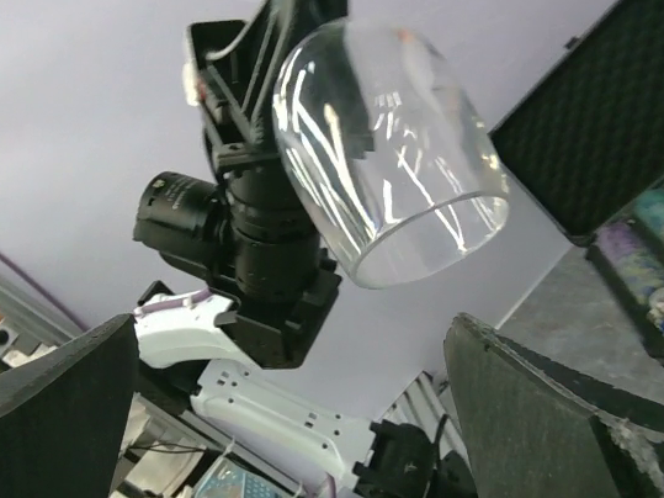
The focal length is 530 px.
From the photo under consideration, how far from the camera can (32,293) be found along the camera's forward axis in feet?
2.648

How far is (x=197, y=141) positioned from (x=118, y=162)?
123mm

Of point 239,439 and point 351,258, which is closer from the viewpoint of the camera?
point 351,258

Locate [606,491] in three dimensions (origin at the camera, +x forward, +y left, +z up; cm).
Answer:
(7.3, -3.7, -3.3)

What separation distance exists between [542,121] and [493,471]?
2.226 ft

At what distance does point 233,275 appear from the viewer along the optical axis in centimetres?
36.1

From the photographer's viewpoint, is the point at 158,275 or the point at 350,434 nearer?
the point at 350,434

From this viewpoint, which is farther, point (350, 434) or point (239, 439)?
point (239, 439)

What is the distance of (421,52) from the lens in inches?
7.45

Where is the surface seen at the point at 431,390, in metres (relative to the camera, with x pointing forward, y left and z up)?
(0.828, -0.153, -0.218)

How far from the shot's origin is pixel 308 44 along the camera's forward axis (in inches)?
7.54

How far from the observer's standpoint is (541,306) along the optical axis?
2.415ft

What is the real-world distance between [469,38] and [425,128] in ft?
2.240

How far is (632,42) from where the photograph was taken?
2.172 feet

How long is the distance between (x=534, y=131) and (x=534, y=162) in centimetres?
4.2

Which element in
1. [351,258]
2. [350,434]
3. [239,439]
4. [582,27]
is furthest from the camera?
[239,439]

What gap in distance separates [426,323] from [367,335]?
98 millimetres

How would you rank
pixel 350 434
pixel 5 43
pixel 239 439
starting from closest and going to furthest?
pixel 350 434 → pixel 5 43 → pixel 239 439

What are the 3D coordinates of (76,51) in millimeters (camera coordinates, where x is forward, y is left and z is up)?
(734, 361, 279)

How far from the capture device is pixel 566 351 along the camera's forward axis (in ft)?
2.093

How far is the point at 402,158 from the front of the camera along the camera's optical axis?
16.7 cm

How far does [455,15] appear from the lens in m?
0.770

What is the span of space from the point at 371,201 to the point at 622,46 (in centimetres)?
64.5
